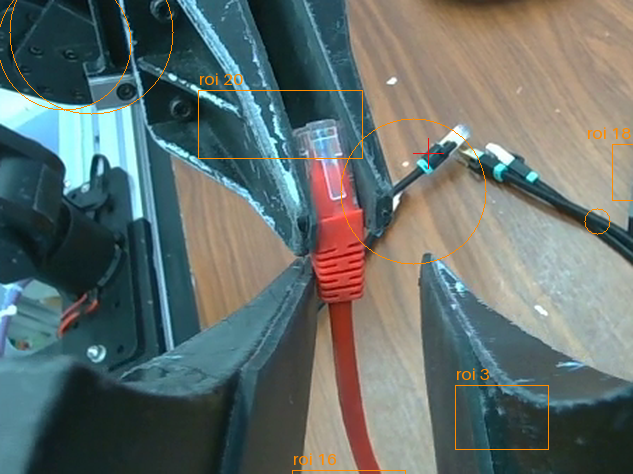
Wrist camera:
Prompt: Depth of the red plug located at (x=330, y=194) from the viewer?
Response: 4.9 in

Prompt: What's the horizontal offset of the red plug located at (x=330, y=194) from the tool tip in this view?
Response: Left: 0.3 in

